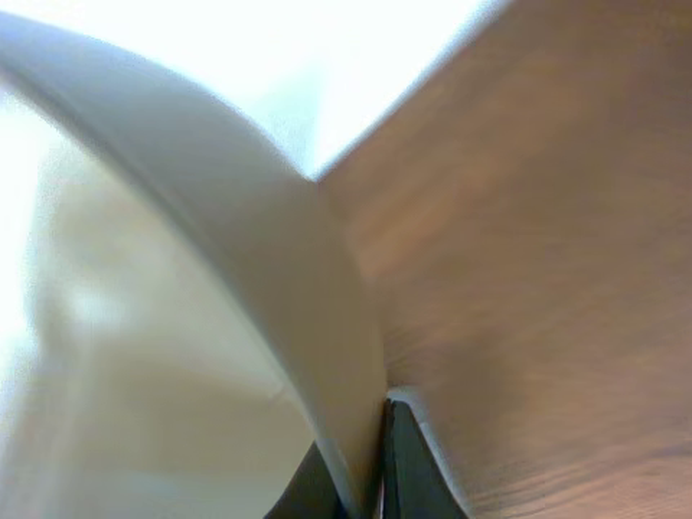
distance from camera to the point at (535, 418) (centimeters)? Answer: 41.0 centimeters.
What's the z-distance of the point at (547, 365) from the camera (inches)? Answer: 16.0 inches.
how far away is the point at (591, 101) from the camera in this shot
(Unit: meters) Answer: 0.394 meters.
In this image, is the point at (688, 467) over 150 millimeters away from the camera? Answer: Yep.
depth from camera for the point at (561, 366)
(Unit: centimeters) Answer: 39.8 centimeters.
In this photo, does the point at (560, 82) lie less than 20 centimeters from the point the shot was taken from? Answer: Nope.
